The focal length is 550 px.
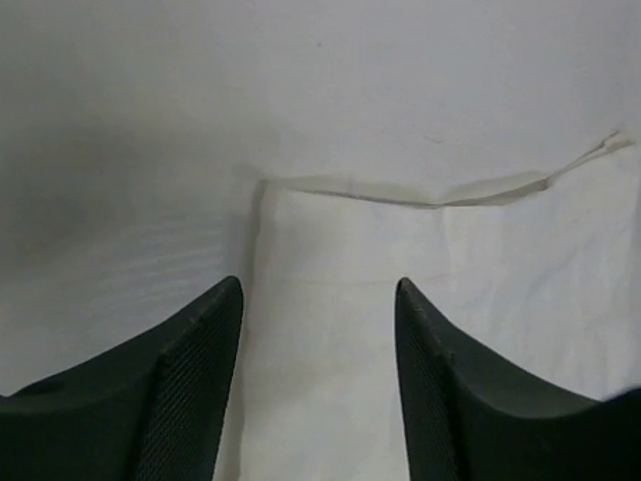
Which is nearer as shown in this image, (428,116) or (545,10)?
(428,116)

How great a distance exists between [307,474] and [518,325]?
0.16 meters

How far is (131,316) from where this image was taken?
168 millimetres

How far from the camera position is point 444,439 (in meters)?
0.08

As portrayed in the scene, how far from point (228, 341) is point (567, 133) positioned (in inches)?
10.69

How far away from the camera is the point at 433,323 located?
0.11 meters

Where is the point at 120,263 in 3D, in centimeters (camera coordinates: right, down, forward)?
(-5.9, 0.7, 16.3)

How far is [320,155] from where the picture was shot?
20.5cm

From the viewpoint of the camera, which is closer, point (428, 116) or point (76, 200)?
point (76, 200)

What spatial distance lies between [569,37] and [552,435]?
322 mm

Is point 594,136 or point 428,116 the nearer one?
point 428,116

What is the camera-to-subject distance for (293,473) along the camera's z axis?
224 millimetres

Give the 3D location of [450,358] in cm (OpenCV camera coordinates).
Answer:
(2.2, 1.9, 9.1)

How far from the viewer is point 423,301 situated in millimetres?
125

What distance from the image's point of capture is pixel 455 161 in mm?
258

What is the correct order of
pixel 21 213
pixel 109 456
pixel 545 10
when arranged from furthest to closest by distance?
pixel 545 10
pixel 21 213
pixel 109 456

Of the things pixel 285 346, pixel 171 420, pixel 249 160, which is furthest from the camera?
pixel 285 346

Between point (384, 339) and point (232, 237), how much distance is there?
0.310 ft

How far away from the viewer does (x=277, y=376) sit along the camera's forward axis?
21.0 cm

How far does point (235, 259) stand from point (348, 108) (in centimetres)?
7.3

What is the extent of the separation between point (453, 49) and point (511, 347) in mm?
173

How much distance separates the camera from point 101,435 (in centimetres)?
6.4

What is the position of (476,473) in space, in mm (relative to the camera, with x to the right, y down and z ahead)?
(17, 26, 61)
